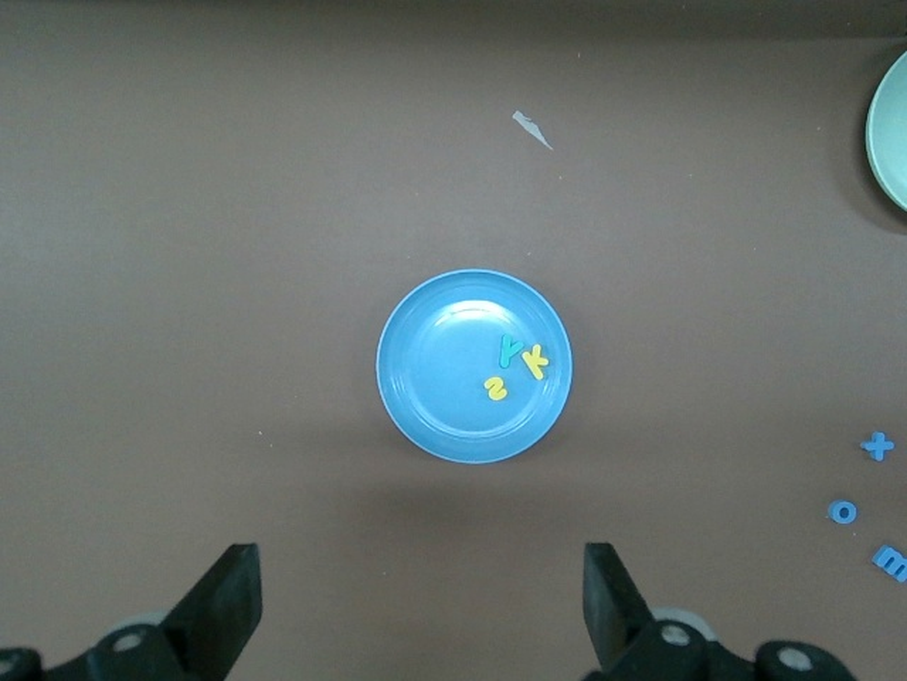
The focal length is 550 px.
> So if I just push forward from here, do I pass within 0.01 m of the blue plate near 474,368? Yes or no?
no
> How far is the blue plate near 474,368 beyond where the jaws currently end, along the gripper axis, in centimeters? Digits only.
41.1
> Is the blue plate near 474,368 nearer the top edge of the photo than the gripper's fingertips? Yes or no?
yes
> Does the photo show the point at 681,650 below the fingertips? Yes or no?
yes
